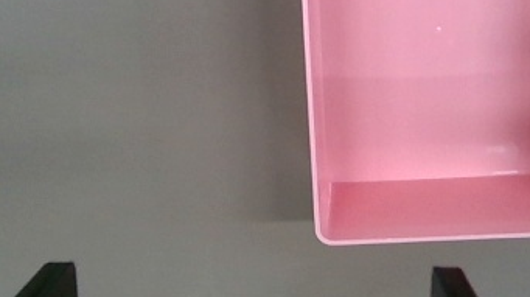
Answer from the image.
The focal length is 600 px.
For the next grasp on the bin at [460, 33], shift left or shift right? Right.
What's the remaining forward stroke to the bin at [460, 33]? About 40.5 cm.
Which direction, up or down in its own view, must the hand go to point right at the bin at [460, 33]? Up.
